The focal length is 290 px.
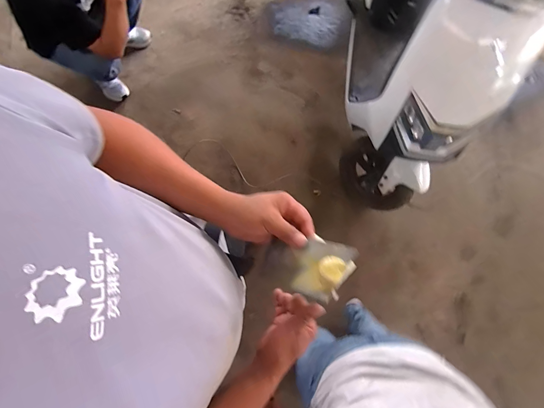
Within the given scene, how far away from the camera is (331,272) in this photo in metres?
0.38

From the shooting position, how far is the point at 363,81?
55.48 inches

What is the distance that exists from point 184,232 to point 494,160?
1871 millimetres

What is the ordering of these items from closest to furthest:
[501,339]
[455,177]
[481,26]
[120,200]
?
[120,200] → [481,26] → [501,339] → [455,177]

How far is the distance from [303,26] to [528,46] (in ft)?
3.88

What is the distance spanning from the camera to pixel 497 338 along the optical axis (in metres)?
1.32

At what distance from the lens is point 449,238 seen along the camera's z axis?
1.51 metres

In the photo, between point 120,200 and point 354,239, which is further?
point 354,239

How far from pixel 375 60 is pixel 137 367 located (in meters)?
1.55

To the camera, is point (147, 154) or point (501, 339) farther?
point (501, 339)

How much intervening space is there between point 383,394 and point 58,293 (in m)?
0.60

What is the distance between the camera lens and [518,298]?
1.37 meters

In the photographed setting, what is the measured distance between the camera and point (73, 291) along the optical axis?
0.628 ft

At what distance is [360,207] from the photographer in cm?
154.9

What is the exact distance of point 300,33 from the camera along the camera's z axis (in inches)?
71.01

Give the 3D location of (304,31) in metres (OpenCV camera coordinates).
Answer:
(0.201, -1.048, 1.789)

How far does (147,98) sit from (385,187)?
1318 mm

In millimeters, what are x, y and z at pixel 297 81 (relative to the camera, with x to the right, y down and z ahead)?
(153, -720, 1730)

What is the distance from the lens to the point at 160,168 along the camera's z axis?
404mm

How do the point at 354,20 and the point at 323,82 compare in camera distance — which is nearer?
the point at 354,20

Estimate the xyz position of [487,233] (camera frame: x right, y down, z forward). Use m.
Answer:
(1.112, 0.150, 1.515)

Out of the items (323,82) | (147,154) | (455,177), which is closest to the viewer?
(147,154)

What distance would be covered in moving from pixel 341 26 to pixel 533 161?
1.33 metres
